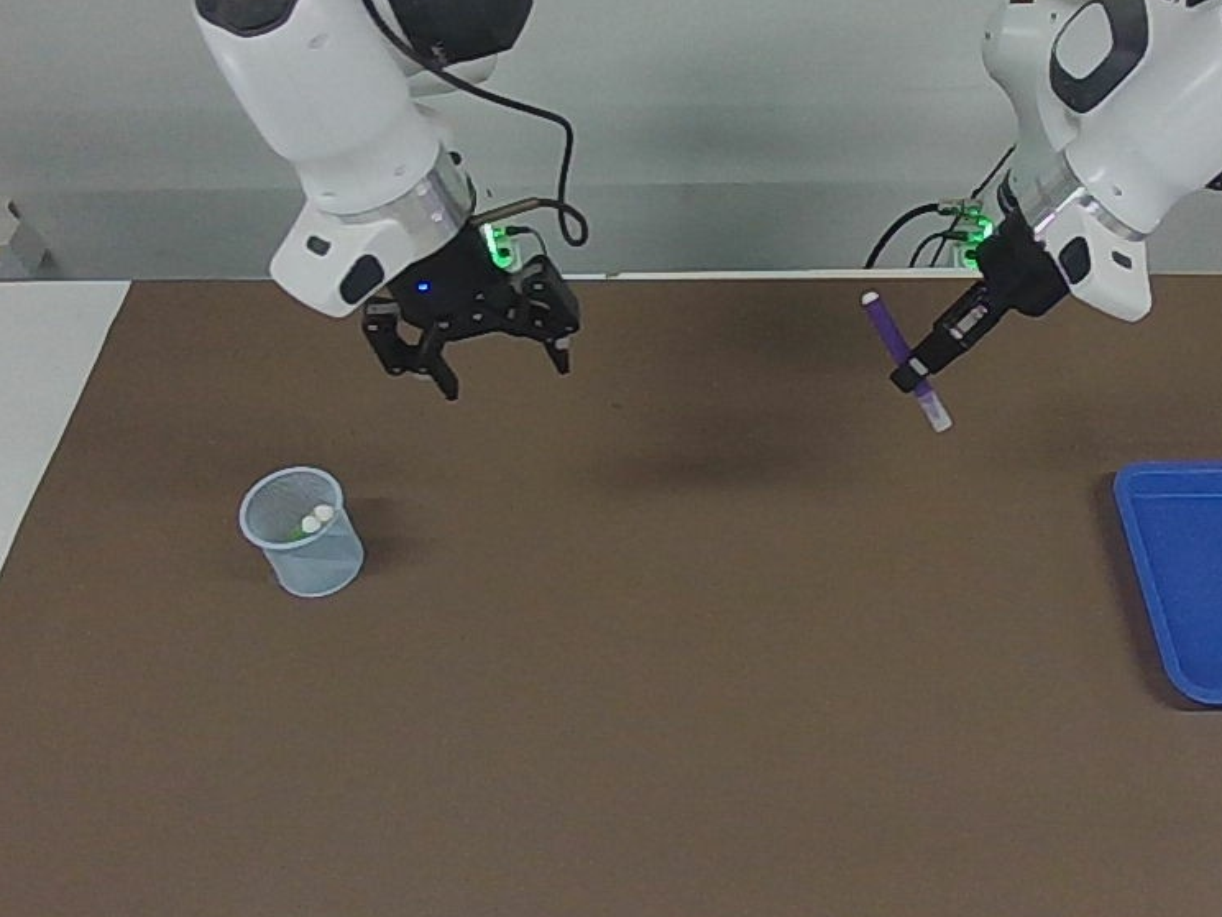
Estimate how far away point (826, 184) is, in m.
1.920
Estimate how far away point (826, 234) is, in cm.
201.6
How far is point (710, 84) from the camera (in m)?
1.734
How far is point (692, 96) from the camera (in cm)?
175.1
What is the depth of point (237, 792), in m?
0.872
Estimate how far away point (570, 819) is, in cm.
86.4
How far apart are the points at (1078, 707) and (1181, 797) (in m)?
0.112
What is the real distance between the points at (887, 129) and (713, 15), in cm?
38.2
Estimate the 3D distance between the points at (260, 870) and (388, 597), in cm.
26.1
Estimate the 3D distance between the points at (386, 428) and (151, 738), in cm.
37.7
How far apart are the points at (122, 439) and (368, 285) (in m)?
0.646
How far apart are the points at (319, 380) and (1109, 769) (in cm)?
91.9
